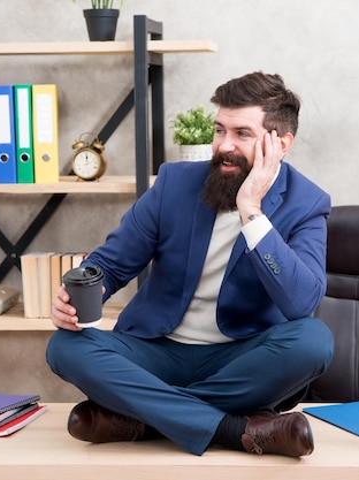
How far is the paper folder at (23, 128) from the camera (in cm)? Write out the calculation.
Opposite edges: (22, 85), (25, 183)
Real size: about 31.0 cm
Apparent size = sqrt((25 - 22)^2 + (183 - 85)^2) = 98 px
Focal length: about 960 px
Distance from the camera = focal length * real size / apparent size = 960 * 31.0 / 98 = 303.7 cm
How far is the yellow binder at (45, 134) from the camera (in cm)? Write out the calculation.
Opposite edges: (44, 84), (46, 183)
Real size: about 31.2 cm
Apparent size = sqrt((46 - 44)^2 + (183 - 84)^2) = 99 px
Distance from the camera = focal length * real size / apparent size = 960 * 31.2 / 99 = 302.5 cm
